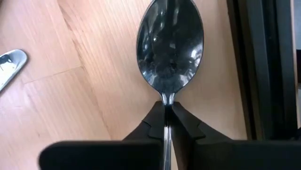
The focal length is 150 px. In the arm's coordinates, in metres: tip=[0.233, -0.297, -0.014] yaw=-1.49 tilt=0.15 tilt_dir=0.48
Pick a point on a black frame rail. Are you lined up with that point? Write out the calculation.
Black frame rail: at (265, 66)
Where the gripper would land: (164, 110)
Offset right in the picture ≈ 0.053 m
Offset up in the picture ≈ 0.034 m
Picture right, in the arm's axes = (cos(yaw), sin(yaw)) = (cos(-1.49), sin(-1.49)) = (0.081, -0.997)
Picture up, in the arm's axes = (-sin(yaw), cos(yaw)) = (0.997, 0.081)
Move = offset right · picture right + offset up · picture up = 0.053 · (0.081, -0.997) + 0.034 · (0.997, 0.081) = (0.038, -0.050) m
Goal = tip + move = (0.233, -0.297) + (0.038, -0.050) = (0.271, -0.347) m
Length of the move = √(0.038² + (-0.050)²) = 0.063 m
Lined up (within 0.02 m)? 0.063 ≥ 0.02, so no
